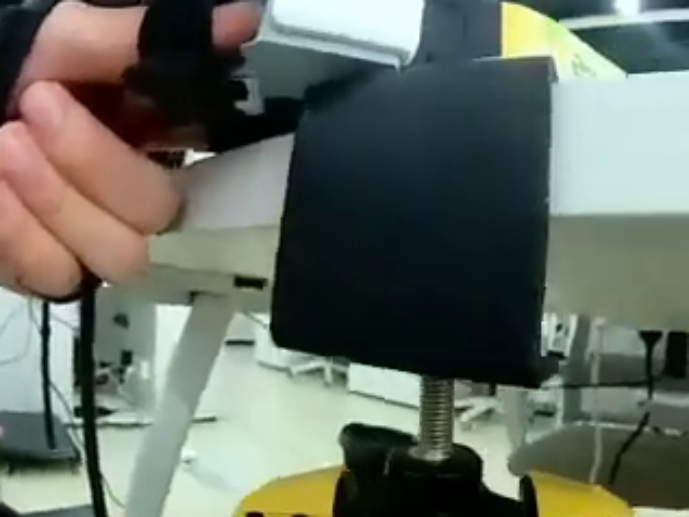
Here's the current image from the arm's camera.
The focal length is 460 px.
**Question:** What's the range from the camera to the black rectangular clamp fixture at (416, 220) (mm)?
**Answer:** around 72 mm

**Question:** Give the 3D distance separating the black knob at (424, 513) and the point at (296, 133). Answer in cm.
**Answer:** around 8.5 cm

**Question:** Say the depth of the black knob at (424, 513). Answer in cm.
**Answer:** around 8.9 cm

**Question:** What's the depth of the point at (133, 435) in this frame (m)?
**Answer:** around 1.828 m

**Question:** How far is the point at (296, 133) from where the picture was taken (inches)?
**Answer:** around 3.5 in

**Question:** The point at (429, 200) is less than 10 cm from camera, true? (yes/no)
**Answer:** yes

